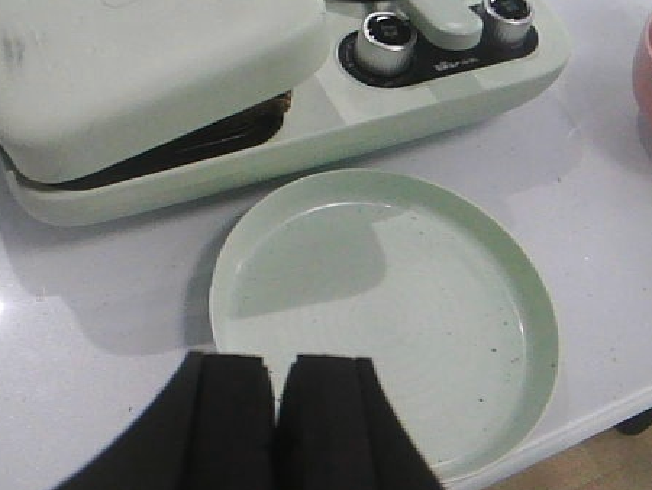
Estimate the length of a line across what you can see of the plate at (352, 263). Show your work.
Physical size ~ 18.5 cm
Edges: (238, 223), (551, 392)
Size in the image = sqrt((551 - 238)**2 + (392 - 223)**2) = 356 px
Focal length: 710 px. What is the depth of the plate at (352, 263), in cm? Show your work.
Depth = focal length * physical size / size in the image = 710 * 18.5 / 356 = 36.9 cm
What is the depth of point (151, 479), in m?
0.079
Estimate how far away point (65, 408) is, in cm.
34.7
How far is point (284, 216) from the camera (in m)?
0.411
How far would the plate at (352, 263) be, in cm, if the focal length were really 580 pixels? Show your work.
Depth = focal length * physical size / size in the image = 580 * 18.5 / 356 = 30.1 cm
